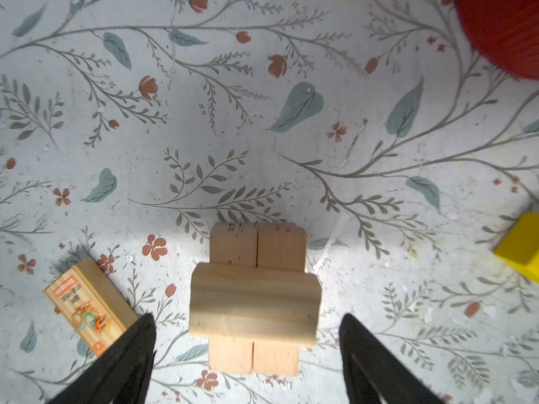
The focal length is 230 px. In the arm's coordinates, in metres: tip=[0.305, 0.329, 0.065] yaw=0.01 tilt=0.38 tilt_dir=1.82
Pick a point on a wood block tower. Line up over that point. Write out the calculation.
Wood block tower: at (253, 304)
Where the gripper would land: (248, 314)
Offset right in the picture: about 0.003 m
Offset up in the picture: about 0.005 m
Picture right, in the arm's axes = (cos(yaw), sin(yaw)) = (cos(0.01), sin(0.01)) = (1.000, 0.010)
Picture up, in the arm's axes = (-sin(yaw), cos(yaw)) = (-0.010, 1.000)
Move = offset right * picture right + offset up * picture up = 0.003 * (1.000, 0.010) + 0.005 * (-0.010, 1.000) = (0.003, 0.005) m
Goal = tip + move = (0.305, 0.329) + (0.003, 0.005) = (0.308, 0.334) m
Length of the move = sqrt(0.003^2 + 0.005^2) = 0.006 m
Lined up before the move (within 0.02 m)? 0.006 < 0.02, so yes
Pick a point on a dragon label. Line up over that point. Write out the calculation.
Dragon label: at (91, 307)
Where the gripper would land: (248, 314)
Offset right in the picture: about -0.102 m
Offset up in the picture: about -0.018 m, after correcting for the viewing angle (in raw pixels, the point is above the landing spot)
Picture right, in the arm's axes = (cos(yaw), sin(yaw)) = (cos(0.01), sin(0.01)) = (1.000, 0.010)
Picture up, in the arm's axes = (-sin(yaw), cos(yaw)) = (-0.010, 1.000)
Move = offset right * picture right + offset up * picture up = -0.102 * (1.000, 0.010) + (-0.018) * (-0.010, 1.000) = (-0.102, -0.019) m
Goal = tip + move = (0.305, 0.329) + (-0.102, -0.019) = (0.203, 0.310) m
Length of the move = sqrt((-0.102)^2 + (-0.019)^2) = 0.104 m
Lined up before the move (within 0.02 m)? 0.104 >= 0.02, so no
